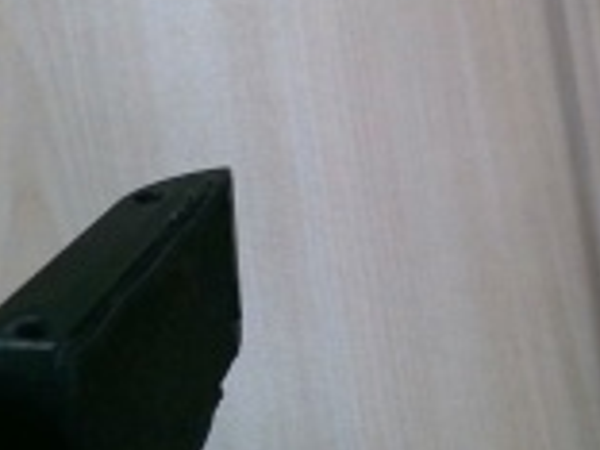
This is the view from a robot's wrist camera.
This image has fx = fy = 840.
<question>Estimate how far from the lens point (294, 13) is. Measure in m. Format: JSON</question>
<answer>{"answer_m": 0.211}</answer>
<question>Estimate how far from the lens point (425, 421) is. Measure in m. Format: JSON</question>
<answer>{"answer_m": 0.207}</answer>
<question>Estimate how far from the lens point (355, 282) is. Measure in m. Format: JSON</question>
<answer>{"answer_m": 0.210}</answer>
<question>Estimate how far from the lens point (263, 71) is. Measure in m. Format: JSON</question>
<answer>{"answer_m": 0.214}</answer>
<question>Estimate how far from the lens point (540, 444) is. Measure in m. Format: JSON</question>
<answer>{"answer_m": 0.200}</answer>
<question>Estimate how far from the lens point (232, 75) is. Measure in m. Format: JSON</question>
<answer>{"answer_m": 0.216}</answer>
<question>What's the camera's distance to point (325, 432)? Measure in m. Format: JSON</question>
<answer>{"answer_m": 0.214}</answer>
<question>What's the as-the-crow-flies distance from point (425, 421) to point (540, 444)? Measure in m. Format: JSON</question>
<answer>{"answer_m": 0.029}</answer>
